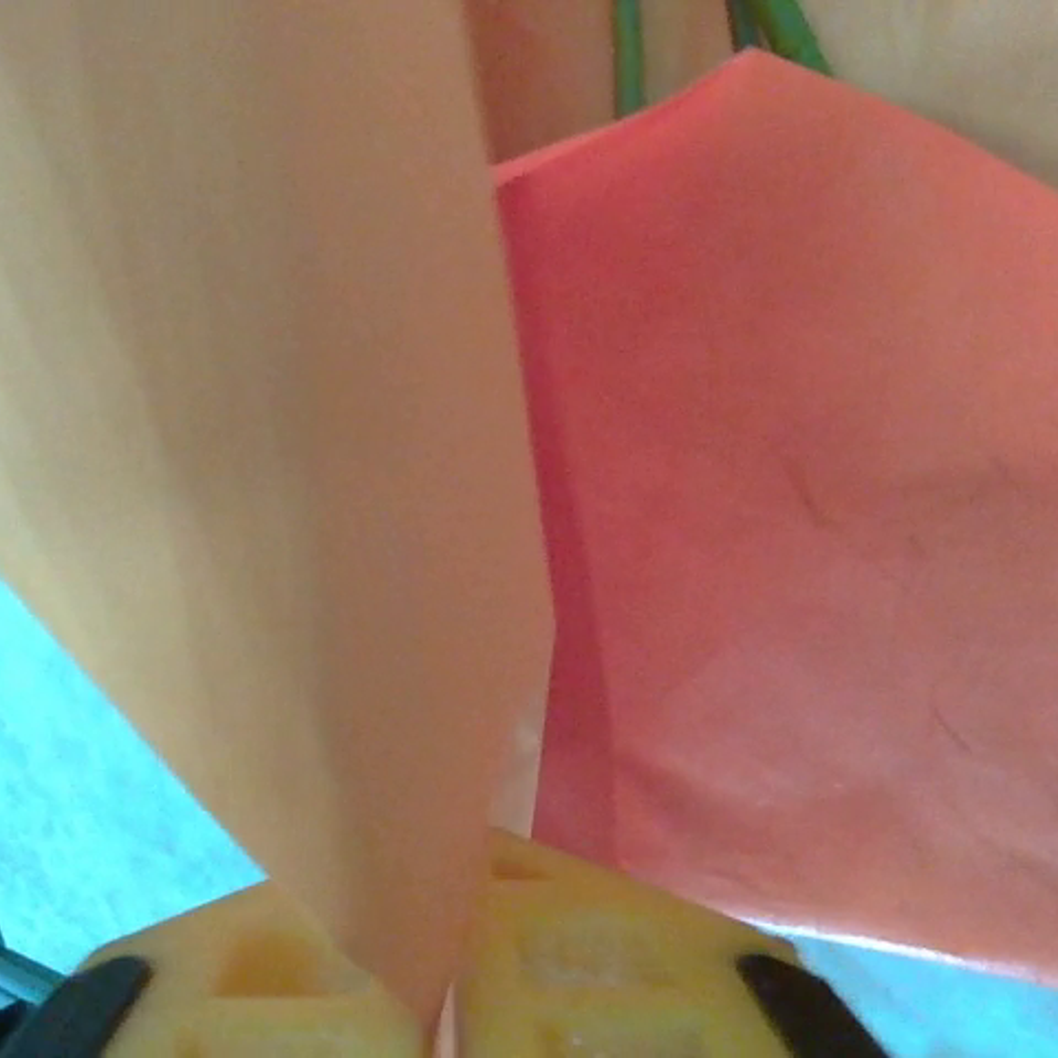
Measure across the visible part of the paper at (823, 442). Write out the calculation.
Actual span ≈ 15.4 cm
Edges: (823, 80), (823, 931)
Span in the image = 931 − 80 = 851 px
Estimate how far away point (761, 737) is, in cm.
16.9
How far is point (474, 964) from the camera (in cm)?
6.5
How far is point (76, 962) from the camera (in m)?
0.46
